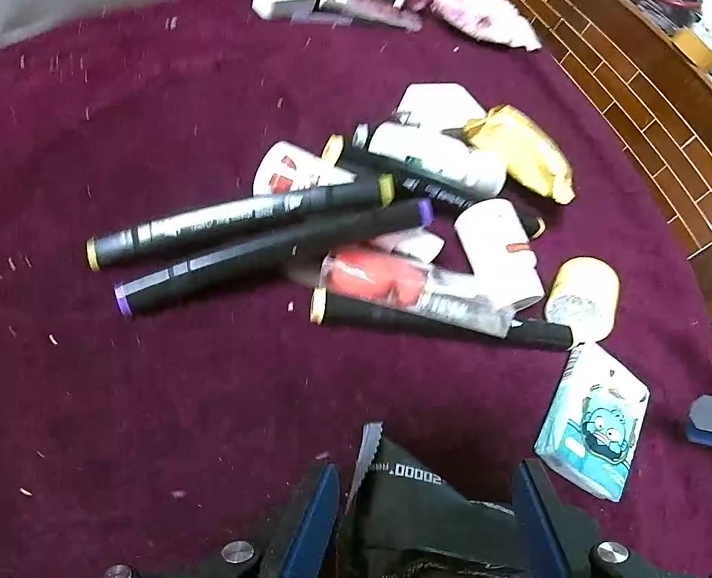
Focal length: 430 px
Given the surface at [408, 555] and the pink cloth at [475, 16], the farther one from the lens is the pink cloth at [475, 16].
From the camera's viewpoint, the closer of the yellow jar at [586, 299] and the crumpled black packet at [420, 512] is the crumpled black packet.
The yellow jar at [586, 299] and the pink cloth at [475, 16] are 340 millimeters apart.
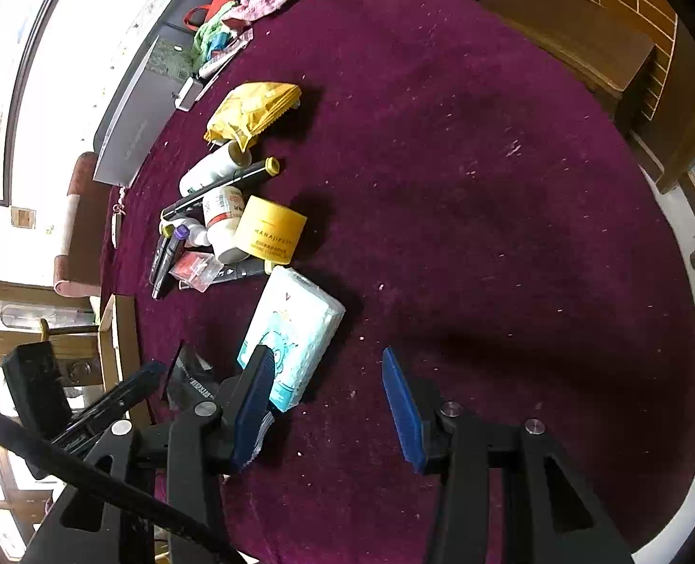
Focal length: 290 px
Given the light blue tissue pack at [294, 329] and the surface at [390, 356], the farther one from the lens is the light blue tissue pack at [294, 329].
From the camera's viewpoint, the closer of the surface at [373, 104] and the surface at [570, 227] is the surface at [570, 227].
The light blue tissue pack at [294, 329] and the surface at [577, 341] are 144 millimeters apart.
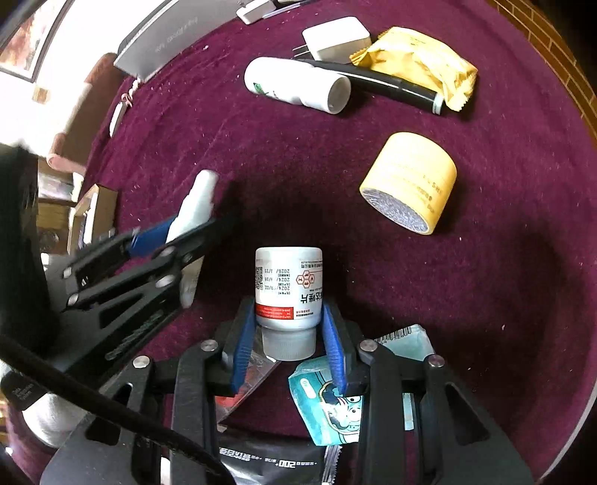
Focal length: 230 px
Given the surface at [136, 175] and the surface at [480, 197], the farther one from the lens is the surface at [136, 175].
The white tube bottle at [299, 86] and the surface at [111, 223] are 309 millimeters apart.
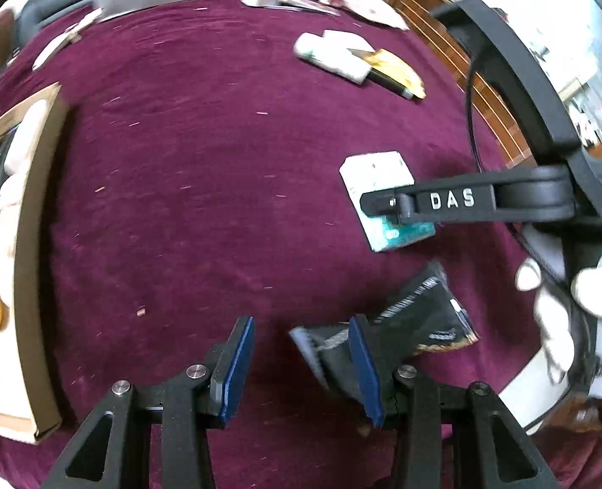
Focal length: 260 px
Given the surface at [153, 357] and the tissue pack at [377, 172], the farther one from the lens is the tissue pack at [377, 172].
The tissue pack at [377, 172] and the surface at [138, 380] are 228 millimeters apart.
